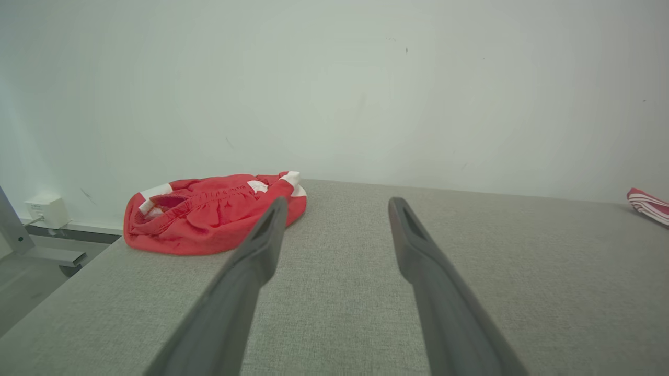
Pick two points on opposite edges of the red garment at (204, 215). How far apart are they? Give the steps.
Actual size: about 24.9 cm
Edges: (124, 223), (306, 206)
Size in pixels = sqrt((306 - 124)^2 + (223 - 206)^2) = 183 px
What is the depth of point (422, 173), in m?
0.639
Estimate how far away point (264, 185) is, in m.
0.354
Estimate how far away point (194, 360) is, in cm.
5.1
